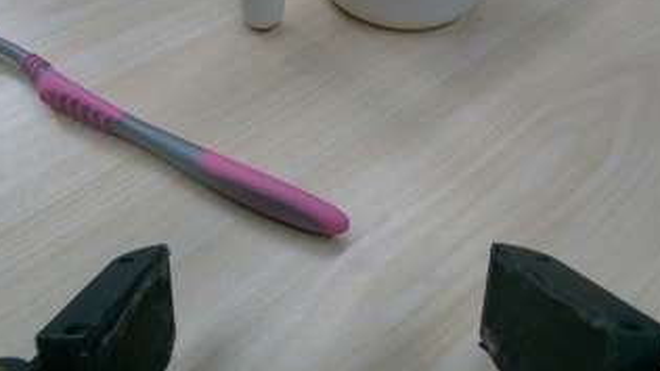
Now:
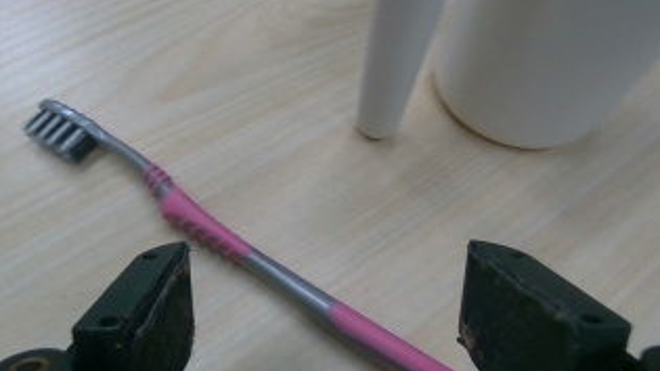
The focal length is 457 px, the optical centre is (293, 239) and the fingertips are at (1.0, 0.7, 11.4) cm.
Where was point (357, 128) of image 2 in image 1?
[245, 23]
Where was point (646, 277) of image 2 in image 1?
[526, 127]
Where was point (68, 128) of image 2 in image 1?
out of view
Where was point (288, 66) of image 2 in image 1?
out of view
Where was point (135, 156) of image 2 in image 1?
[14, 48]
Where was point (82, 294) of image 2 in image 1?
out of view
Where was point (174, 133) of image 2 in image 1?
[63, 37]
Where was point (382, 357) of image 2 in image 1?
[252, 194]
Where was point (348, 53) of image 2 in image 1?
out of view
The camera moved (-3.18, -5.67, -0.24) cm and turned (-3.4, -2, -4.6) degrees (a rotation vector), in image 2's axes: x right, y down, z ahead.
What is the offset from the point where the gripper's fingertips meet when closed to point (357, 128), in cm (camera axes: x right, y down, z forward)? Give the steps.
In image 1: (245, 23)
Lens distortion: small
Corrected for the turn = (245, 23) rotated by (3.4, 2, 4.6) degrees = (279, -13)
Parallax in y = -13 - 128 = -141 px
Pixels from centre = -13 - 239 = -252 px
Depth = (focal length · move down - pixels from centre · move ahead) / parallax = (457 · (-5.67) - (-252) · (-0.24)) / (-141) = (-2591.19 - 60.48) / (-141) = -2651.67 / (-141) = 18.8 cm
Right of the camera = (x - centre x) · depth / focal length = (357 - 293) · 18.8 / 457 = 2.6 cm
Down from the camera = (y - centre y) · depth / focal length = (128 - 239) · 18.8 / 457 = -4.6 cm
Offset = (right, down, depth) - fingertips = (2.6, -4.6, 18.8) - (1.0, 0.7, 11.4) = (1.6, -5.3, 7.4) cm
Would closing now pinch that exact spot? no
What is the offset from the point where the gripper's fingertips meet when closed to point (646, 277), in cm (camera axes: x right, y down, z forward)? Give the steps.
In image 1: (526, 127)
Lens distortion: small
Corrected for the turn = (526, 127) rotated by (3.4, 2, 4.6) degrees = (560, 116)
Parallax in y = 116 - 277 = -161 px
Pixels from centre = 116 - 239 = -123 px
Depth = (focal length · move down - pixels from centre · move ahead) / parallax = (457 · (-5.67) - (-123) · (-0.24)) / (-161) = (-2591.19 - 29.52) / (-161) = -2620.71 / (-161) = 16.3 cm
Right of the camera = (x - centre x) · depth / focal length = (646 - 293) · 16.3 / 457 = 12.6 cm
Down from the camera = (y - centre y) · depth / focal length = (277 - 239) · 16.3 / 457 = 1.4 cm
Offset = (right, down, depth) - fingertips = (12.6, 1.4, 16.3) - (1.0, 0.7, 11.4) = (11.6, 0.7, 4.9) cm
Would closing now pinch that exact spot? no
